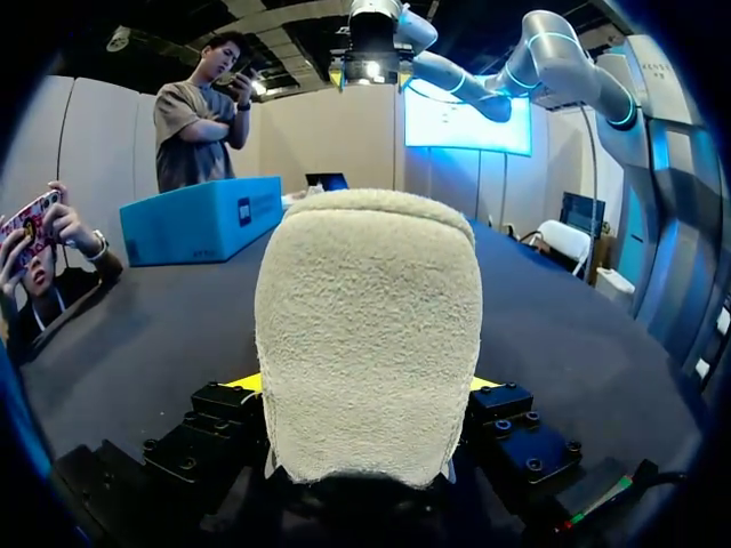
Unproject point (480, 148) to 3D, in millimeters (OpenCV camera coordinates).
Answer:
(884, -990, 1483)

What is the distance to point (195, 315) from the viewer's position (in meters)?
0.22

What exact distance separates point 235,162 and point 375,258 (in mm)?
2674

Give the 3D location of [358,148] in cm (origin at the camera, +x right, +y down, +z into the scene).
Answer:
(-5.3, -127.2, 211.2)

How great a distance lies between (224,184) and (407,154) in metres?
2.03

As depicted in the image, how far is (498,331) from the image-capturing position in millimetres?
201

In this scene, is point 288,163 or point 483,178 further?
point 288,163

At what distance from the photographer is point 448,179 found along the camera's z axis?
1.99 metres

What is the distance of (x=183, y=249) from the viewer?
1.153 feet

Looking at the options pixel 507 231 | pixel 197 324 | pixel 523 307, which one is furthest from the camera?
pixel 507 231

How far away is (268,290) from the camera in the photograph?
5.4 cm

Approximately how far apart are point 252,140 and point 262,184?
7.563ft

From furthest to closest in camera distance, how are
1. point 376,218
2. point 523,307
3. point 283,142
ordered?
point 283,142, point 523,307, point 376,218

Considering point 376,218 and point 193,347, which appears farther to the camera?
point 193,347

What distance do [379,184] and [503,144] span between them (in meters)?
1.23

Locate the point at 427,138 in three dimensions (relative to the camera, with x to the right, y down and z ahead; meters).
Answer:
(0.528, -1.159, 1.697)

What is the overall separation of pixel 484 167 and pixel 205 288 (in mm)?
2310

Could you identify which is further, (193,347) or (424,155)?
(424,155)

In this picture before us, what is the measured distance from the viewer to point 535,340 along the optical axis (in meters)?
0.18

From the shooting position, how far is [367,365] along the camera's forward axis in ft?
0.17

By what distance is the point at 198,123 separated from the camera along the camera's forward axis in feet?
1.87

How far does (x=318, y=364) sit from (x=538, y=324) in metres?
0.25

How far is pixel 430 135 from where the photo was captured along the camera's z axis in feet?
5.50
